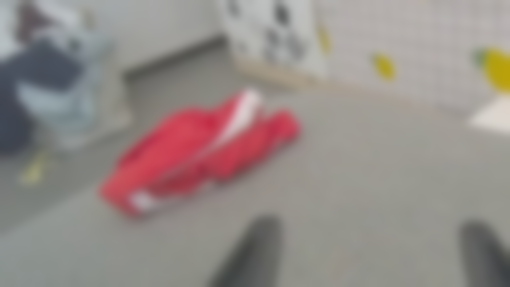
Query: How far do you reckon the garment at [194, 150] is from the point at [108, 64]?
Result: 133.0 centimetres.
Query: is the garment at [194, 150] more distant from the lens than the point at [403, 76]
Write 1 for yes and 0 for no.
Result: 0
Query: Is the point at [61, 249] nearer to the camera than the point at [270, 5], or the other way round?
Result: The point at [61, 249].
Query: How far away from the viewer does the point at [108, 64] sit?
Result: 166.2 centimetres.
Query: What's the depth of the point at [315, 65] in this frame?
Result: 143.8 centimetres.
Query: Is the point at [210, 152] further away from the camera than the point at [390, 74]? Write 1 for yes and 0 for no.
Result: 0
